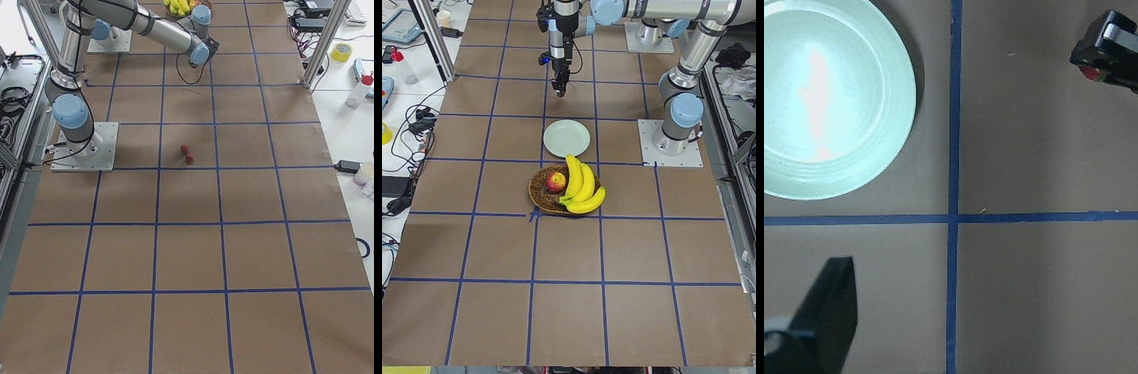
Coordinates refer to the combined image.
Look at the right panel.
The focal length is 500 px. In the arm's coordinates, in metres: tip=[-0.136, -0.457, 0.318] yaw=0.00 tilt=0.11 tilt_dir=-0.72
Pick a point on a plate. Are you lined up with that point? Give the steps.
Plate: at (798, 85)
Spot straight below the gripper: (960, 90)
Error right in the picture ≈ -0.145 m
Error up in the picture ≈ 0.011 m
Picture right, in the arm's axes = (cos(yaw), sin(yaw)) = (cos(0.00), sin(0.00)) = (1.000, 0.000)
Picture up, in the arm's axes = (-sin(yaw), cos(yaw)) = (0.000, 1.000)
Move = error right × picture right + error up × picture up = -0.145 × (1.000, 0.000) + 0.011 × (0.000, 1.000) = (-0.145, 0.011) m
Goal = tip + move = (-0.136, -0.457) + (-0.145, 0.011) = (-0.281, -0.446) m
Distance to move = √((-0.145)² + 0.011²) = 0.145 m
Lined up (within 0.02 m)? 0.145 ≥ 0.02, so no
